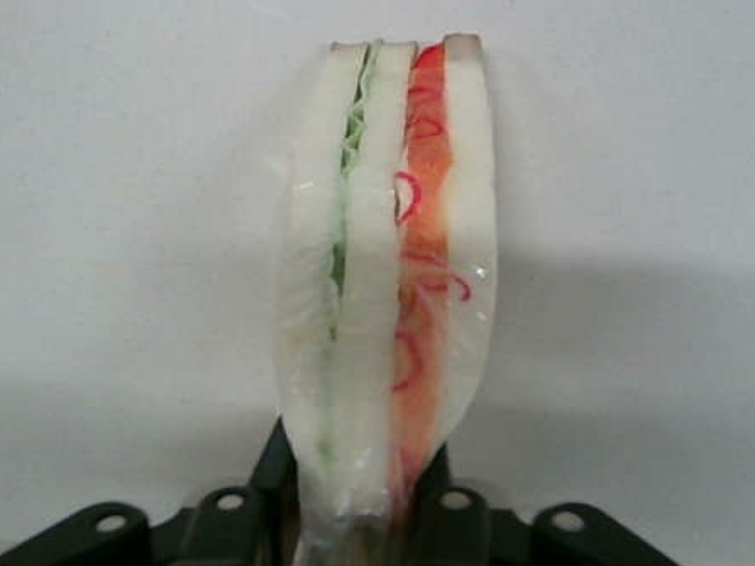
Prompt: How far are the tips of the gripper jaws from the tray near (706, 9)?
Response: about 17 cm

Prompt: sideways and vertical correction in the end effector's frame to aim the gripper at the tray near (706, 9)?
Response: 10 cm right / 12 cm up

